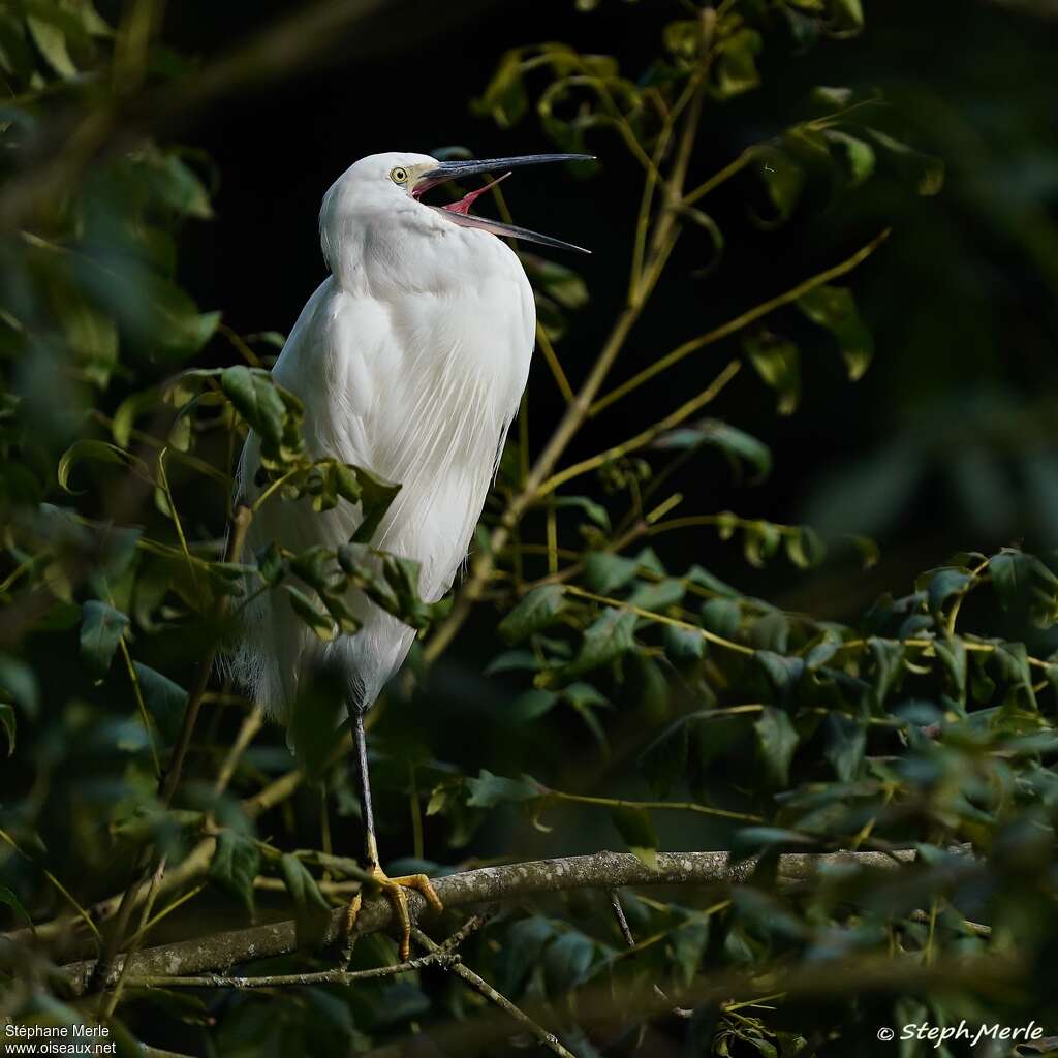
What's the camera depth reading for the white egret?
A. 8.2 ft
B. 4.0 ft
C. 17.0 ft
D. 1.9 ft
B. 4.0 ft
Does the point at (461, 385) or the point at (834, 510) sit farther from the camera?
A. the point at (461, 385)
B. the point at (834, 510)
A. the point at (461, 385)
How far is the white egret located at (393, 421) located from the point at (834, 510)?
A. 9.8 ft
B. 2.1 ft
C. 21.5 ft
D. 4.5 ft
B. 2.1 ft
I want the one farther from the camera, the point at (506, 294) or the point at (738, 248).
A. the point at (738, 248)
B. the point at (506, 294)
A. the point at (738, 248)
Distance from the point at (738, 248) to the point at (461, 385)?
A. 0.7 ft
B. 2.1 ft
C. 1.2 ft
C. 1.2 ft
